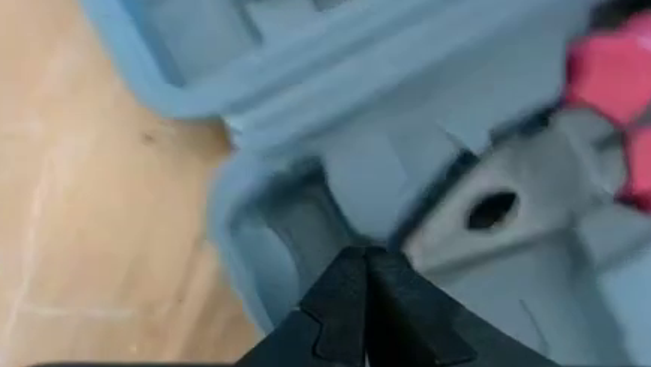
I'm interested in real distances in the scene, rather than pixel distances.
1. Can you estimate how far the spot at x=626, y=246 is from the spot at x=526, y=65? No need to be exact. Tell me briefly.
I get 0.05 meters.
2. Estimate depth: the spot at x=526, y=65. No need to be exact. Tell me briefly.
The camera is 0.11 meters from the spot at x=526, y=65.
3. Is the camera more than 0.18 meters away from the spot at x=359, y=131?
nope
4. How far into the scene is the spot at x=626, y=246, counting from the camera? No need to be exact. Tell me briefly.
Depth: 0.11 meters.
5. what is distance between the spot at x=535, y=298 and the spot at x=23, y=207
No need to be exact. Tell me briefly.
approx 0.13 meters
6. I'd like the distance from the camera to the spot at x=535, y=298. No need to be exact. Tell me briefly.
Estimated at 0.11 meters.
7. how far away is the spot at x=303, y=180 from the camera in this shot
No need to be exact. Tell me briefly.
Roughly 0.11 meters.
8. Tell me the distance from the viewpoint to the spot at x=322, y=213. No need to be exact. Tell me briefly.
Roughly 0.11 meters from the viewpoint.
